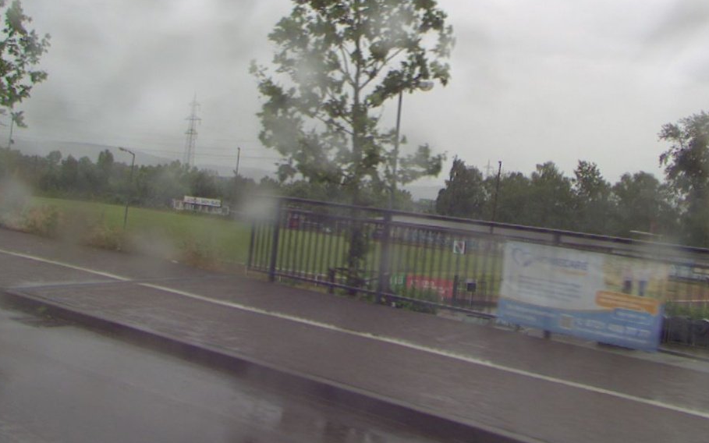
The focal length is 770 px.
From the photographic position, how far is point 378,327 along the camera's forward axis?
355 inches

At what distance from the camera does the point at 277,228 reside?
12028 mm

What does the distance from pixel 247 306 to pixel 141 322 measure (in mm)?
1819

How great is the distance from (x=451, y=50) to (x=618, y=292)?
5.26 meters

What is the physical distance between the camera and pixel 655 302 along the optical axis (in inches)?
346

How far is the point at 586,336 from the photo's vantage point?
360 inches

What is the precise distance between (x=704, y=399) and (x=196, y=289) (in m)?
6.33

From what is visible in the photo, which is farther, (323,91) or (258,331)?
(323,91)

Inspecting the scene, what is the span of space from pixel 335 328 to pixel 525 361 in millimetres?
2195

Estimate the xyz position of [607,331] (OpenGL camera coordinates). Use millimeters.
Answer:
(2945, -1235, -9035)

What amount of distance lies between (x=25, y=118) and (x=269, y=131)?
30.4ft

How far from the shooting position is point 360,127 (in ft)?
39.0

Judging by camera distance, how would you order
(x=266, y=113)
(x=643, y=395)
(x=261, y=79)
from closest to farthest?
(x=643, y=395), (x=266, y=113), (x=261, y=79)

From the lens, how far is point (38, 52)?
749 inches

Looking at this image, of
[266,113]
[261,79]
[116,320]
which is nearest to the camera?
[116,320]

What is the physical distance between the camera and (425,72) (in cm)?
1282

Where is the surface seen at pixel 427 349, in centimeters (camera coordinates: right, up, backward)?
(75, -126, -793)

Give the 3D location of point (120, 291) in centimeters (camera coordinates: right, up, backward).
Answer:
(-298, -85, -974)

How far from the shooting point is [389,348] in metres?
7.85

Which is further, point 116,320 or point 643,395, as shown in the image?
point 116,320

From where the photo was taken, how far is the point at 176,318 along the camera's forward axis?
829 cm

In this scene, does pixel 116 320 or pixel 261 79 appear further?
pixel 261 79

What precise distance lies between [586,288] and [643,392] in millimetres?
2277
